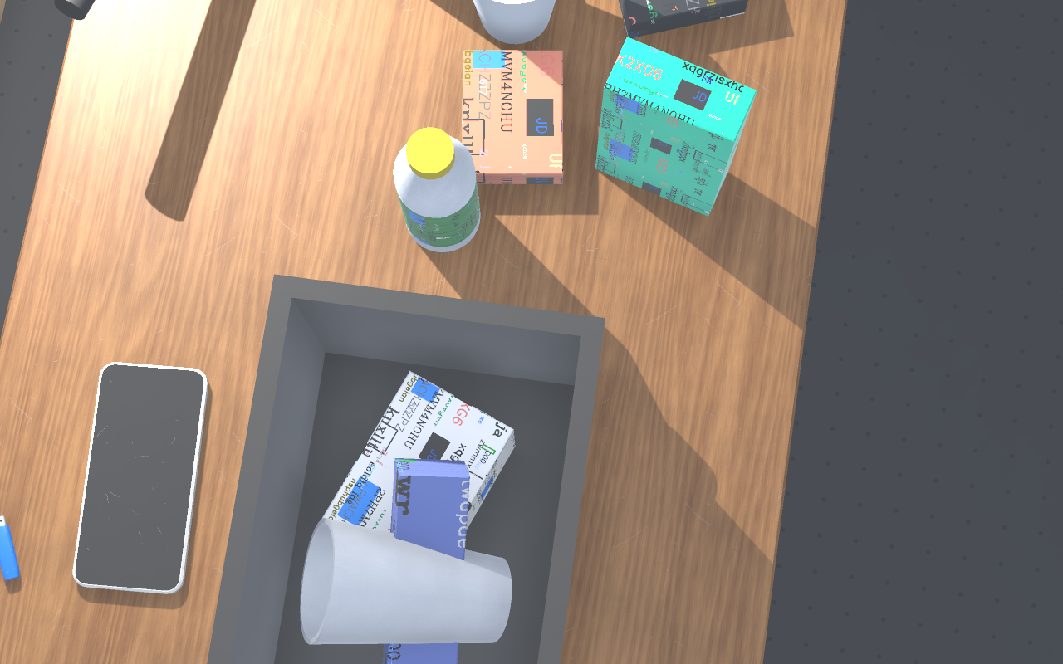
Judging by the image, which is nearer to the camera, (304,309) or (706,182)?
(304,309)

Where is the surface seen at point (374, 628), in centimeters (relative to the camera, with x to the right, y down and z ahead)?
(-9.3, 17.5, 102.0)

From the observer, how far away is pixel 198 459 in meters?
1.181

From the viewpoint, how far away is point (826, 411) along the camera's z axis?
1872mm

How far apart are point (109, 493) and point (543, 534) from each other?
0.295m

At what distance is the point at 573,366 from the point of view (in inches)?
44.33

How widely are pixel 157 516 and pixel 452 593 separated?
249 millimetres

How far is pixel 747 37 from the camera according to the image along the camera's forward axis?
4.096 feet

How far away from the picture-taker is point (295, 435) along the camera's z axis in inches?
43.98

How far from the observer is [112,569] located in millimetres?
1163

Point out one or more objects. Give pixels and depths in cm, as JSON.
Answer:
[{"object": "cup", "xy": [398, 591], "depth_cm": 101.8}]

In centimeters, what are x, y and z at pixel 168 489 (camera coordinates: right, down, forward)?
(-24.6, 10.7, 117.4)

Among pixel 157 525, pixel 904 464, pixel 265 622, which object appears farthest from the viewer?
pixel 904 464

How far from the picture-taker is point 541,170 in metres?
1.201

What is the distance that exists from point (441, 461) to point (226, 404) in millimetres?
200

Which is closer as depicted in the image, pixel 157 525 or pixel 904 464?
pixel 157 525

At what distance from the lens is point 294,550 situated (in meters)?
1.171

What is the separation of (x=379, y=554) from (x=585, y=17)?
44.5cm
